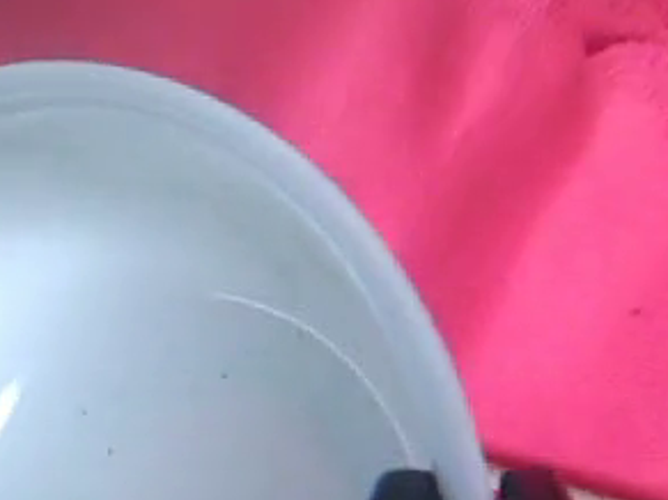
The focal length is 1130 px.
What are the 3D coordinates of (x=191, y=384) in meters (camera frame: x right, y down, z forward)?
(-0.018, 0.017, 0.150)

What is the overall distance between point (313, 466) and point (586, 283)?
120 millimetres

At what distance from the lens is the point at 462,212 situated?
261 mm

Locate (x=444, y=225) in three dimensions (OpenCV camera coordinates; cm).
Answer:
(2.6, -0.6, 26.5)

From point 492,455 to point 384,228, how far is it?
60mm

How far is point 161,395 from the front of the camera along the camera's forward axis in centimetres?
15.2

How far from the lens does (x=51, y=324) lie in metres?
0.155

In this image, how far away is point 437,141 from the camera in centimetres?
26.3

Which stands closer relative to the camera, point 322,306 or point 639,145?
point 322,306

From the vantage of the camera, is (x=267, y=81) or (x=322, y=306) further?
(x=267, y=81)

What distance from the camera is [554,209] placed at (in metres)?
0.249

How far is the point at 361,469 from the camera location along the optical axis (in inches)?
5.60

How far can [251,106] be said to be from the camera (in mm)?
288

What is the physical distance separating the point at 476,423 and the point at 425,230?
0.155 feet

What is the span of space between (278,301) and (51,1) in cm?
19.9

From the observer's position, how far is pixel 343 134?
27.6cm

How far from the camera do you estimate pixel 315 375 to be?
14.5cm

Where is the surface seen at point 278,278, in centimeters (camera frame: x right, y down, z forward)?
(-0.7, 0.4, 14.3)

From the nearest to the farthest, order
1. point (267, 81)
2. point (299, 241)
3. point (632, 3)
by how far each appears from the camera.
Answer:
point (299, 241)
point (632, 3)
point (267, 81)

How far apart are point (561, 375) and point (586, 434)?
0.014m

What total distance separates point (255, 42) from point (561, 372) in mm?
111

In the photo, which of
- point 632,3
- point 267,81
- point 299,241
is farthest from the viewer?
point 267,81

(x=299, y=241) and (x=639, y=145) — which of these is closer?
(x=299, y=241)
